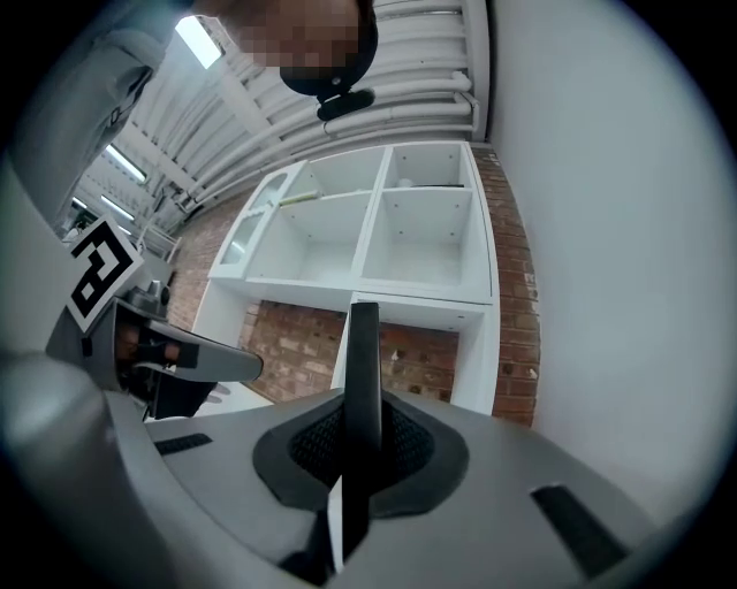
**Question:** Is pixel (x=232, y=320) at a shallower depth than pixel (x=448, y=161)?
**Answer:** Nope.

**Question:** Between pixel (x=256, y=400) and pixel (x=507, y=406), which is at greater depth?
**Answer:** Pixel (x=256, y=400).

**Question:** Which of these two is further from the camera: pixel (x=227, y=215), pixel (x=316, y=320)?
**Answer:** Pixel (x=227, y=215).

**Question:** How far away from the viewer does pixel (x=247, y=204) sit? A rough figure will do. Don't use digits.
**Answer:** Twenty-eight inches.

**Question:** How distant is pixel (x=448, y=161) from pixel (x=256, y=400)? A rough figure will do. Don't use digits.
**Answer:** Fifty inches.

